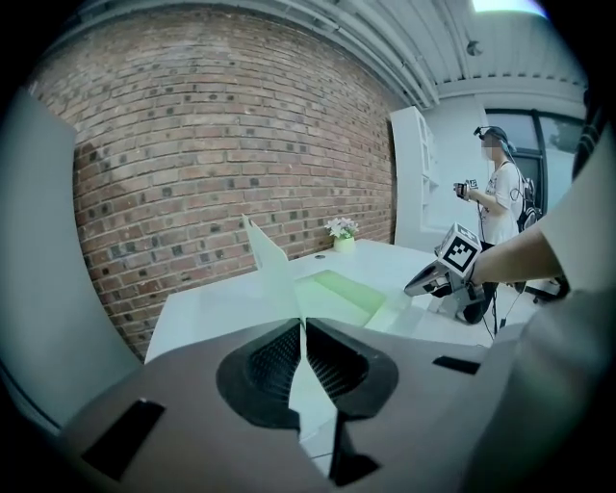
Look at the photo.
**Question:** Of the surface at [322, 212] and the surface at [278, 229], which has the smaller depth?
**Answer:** the surface at [278, 229]

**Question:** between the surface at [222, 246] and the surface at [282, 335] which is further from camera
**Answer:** the surface at [222, 246]

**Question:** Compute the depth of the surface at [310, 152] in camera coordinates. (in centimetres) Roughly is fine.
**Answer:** 71 cm

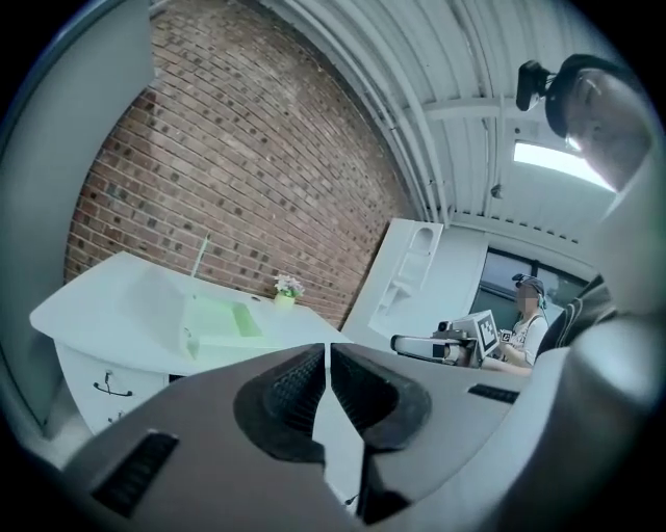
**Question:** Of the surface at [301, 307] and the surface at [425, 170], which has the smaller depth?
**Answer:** the surface at [301, 307]

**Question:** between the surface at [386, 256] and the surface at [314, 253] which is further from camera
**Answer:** the surface at [386, 256]

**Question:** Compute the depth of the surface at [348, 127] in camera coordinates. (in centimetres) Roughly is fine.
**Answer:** 99 cm

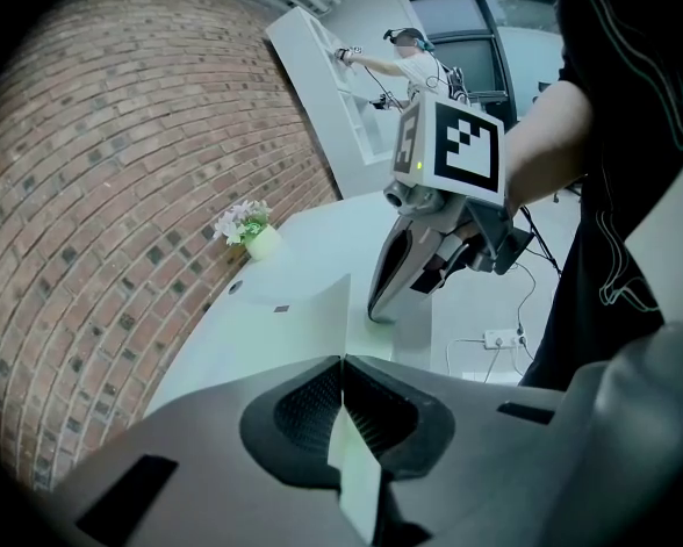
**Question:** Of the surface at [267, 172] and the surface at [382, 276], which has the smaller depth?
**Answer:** the surface at [382, 276]

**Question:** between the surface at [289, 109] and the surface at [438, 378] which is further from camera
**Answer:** the surface at [289, 109]

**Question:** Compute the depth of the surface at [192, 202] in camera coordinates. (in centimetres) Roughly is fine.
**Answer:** 44 cm

